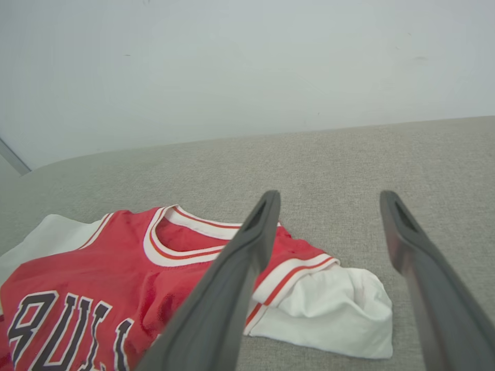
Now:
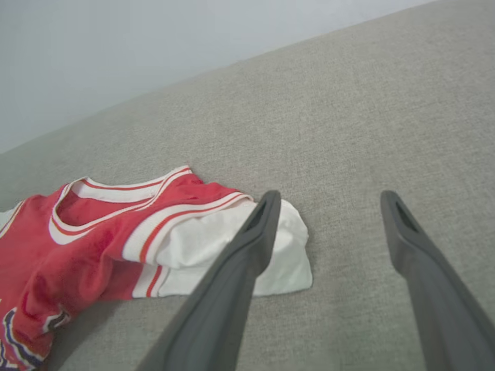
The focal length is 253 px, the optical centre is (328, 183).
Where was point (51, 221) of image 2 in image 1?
[148, 240]
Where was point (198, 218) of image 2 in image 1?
[310, 274]
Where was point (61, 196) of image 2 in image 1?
[155, 218]
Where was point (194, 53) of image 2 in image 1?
[270, 112]
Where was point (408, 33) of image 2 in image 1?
[469, 142]
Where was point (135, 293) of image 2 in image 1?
hidden
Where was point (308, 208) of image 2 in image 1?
[387, 283]
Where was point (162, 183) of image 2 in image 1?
hidden
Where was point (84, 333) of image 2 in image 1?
hidden
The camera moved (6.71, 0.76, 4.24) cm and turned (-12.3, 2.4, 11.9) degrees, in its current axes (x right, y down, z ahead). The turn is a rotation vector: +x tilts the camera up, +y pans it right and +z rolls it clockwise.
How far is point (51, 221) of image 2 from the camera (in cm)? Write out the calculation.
In image 1: (148, 240)
Lens distortion: too large to triangulate
Depth ≈ 22.1 cm
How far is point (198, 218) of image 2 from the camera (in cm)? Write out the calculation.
In image 1: (310, 274)
Lens distortion: small
With the camera's turn undone = (310, 274) rotated by (12.3, -2.4, -11.9) degrees = (313, 219)
Disparity in x = 313 - 198 = 115 px
Pixels from centre = 313 - 328 = -15 px
Depth = (focal length · move right - pixels from centre · move ahead) / disparity = (253 · 6.71 - (-15) · 4.24) / 115 = (1697.63 - (-63.6)) / 115 = 1761.23 / 115 = 15.3 cm
